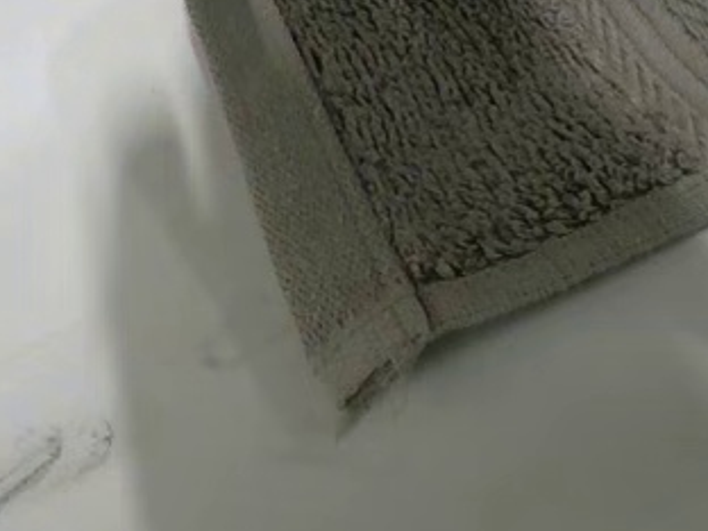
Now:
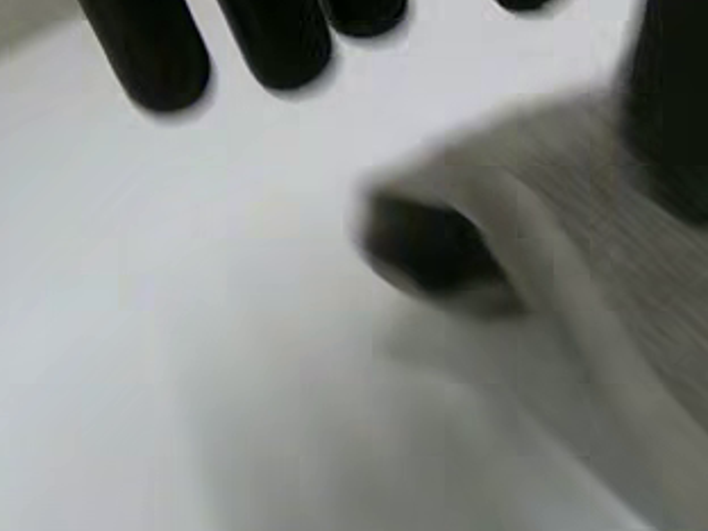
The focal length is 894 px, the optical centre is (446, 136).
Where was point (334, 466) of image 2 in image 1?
[183, 208]
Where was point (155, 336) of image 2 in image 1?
[6, 88]
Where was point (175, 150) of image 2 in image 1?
out of view
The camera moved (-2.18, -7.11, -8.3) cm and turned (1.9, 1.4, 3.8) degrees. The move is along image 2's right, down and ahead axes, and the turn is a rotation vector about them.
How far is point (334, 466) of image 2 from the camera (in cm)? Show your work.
Same point in image 1: (183, 208)
Lens distortion: small
Without the rotation = (183, 208) rotated by (-1.9, -1.4, -3.8) degrees = (165, 257)
Disparity in y = 257 - 466 = -209 px
Pixels from centre = 257 - 136 = 121 px
Depth = (focal length * move down - pixels from centre * move ahead) / disparity = (894 * (-7.11) - 121 * (-8.3)) / (-209) = (-6356.34 - (-1004.3)) / (-209) = -5352.04 / (-209) = 25.6 cm
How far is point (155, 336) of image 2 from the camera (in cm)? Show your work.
Same point in image 1: (6, 88)
Lens distortion: small
Without the rotation = (6, 88) rotated by (-1.9, -1.4, -3.8) degrees = (-22, 148)
Disparity in y = 148 - 336 = -188 px
Pixels from centre = 148 - 136 = 12 px
Depth = (focal length * move down - pixels from centre * move ahead) / disparity = (894 * (-7.11) - 12 * (-8.3)) / (-188) = (-6356.34 - (-99.6)) / (-188) = -6256.74 / (-188) = 33.3 cm
